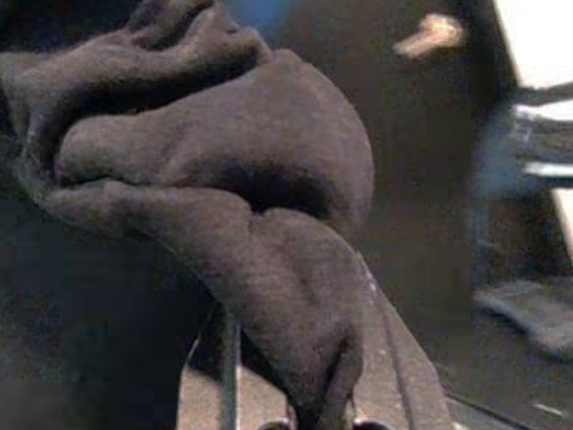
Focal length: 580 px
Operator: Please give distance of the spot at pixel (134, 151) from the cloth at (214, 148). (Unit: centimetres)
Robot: Around 1.3 centimetres, point to point.
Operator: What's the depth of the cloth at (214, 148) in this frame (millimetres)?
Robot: Maybe 88 millimetres.
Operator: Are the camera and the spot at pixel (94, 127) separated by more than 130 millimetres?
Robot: Nope
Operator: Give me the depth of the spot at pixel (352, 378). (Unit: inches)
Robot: Roughly 2.9 inches from the viewpoint.
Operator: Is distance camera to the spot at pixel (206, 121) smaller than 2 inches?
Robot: Nope
